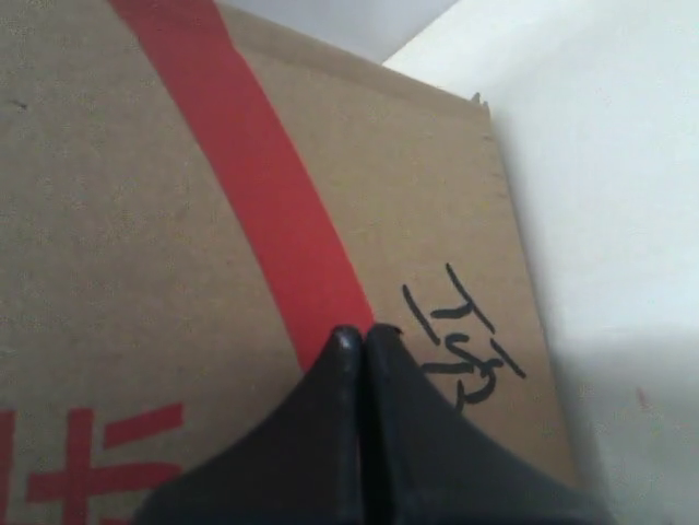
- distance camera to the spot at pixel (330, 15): 29.5cm
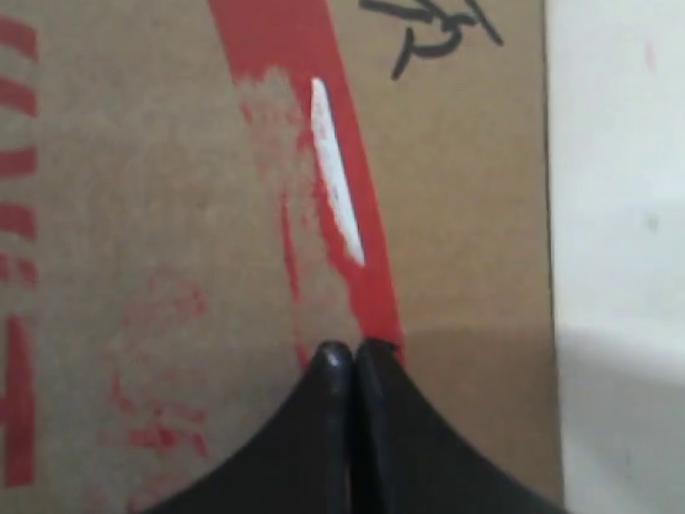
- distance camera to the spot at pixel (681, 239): 11.9cm
